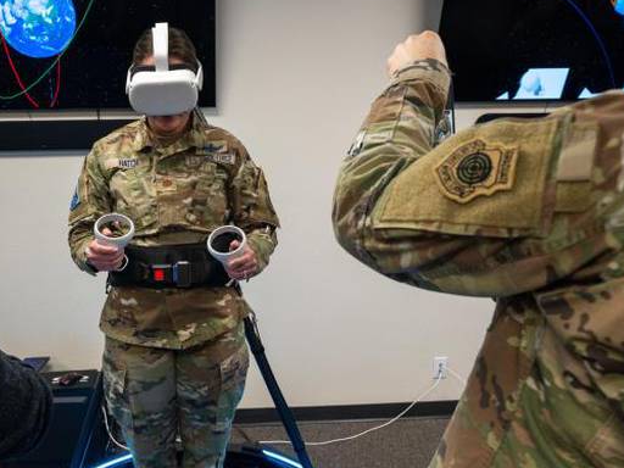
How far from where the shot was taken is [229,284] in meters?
1.82

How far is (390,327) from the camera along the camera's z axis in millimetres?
3185

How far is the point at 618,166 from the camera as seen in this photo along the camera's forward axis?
660mm

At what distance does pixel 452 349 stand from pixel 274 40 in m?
1.88

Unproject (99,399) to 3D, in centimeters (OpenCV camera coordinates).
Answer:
(-80, 62, 204)

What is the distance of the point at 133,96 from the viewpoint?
1.60 metres

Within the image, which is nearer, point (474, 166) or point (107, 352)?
point (474, 166)

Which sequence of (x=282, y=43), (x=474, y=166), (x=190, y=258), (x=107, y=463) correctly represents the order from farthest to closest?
(x=282, y=43) → (x=107, y=463) → (x=190, y=258) → (x=474, y=166)

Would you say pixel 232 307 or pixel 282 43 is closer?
pixel 232 307

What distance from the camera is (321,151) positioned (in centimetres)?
287

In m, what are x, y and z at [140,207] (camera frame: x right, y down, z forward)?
(-0.53, -0.08, 1.72)

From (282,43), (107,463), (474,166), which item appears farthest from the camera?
(282,43)

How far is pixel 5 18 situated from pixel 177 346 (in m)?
1.63

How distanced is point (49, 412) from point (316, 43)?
2234 mm

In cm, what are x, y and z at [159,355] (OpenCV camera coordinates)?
(-48, 38, 173)

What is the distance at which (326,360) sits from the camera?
10.3 feet

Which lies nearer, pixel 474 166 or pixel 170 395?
pixel 474 166

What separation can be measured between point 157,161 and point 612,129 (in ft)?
4.43

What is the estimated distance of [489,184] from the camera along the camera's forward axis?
27.5 inches

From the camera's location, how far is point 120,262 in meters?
1.54

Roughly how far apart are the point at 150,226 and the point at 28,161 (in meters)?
1.24

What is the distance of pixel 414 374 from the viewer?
328 cm

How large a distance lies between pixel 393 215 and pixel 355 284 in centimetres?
235
